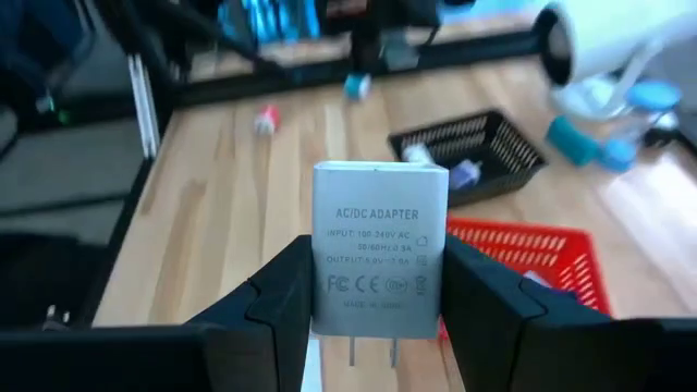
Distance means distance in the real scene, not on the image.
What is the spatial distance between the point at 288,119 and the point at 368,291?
52.3cm

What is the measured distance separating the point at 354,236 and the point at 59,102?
0.793 m

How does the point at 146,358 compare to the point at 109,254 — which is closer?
the point at 146,358

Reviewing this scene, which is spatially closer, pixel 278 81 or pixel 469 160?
pixel 469 160

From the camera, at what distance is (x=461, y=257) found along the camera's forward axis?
8.5 centimetres

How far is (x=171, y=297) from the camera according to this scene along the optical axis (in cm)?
39.2

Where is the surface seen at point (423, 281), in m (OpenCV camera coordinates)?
(0.020, 0.023, 0.093)

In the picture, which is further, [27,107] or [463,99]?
[27,107]

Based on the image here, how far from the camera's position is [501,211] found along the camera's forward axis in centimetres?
41.8

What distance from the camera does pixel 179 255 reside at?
42.8 cm

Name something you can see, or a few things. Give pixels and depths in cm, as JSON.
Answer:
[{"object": "white AC adapter block", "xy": [380, 240], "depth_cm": 9.2}]

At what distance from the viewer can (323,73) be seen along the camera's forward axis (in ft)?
2.053

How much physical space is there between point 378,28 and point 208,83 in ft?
1.288

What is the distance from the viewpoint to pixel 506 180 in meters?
0.399

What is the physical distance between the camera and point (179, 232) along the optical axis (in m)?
0.451

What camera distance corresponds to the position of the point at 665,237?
37.3 centimetres

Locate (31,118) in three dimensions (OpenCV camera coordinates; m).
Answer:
(-0.559, -0.132, 0.623)

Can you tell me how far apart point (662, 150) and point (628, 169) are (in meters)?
0.061
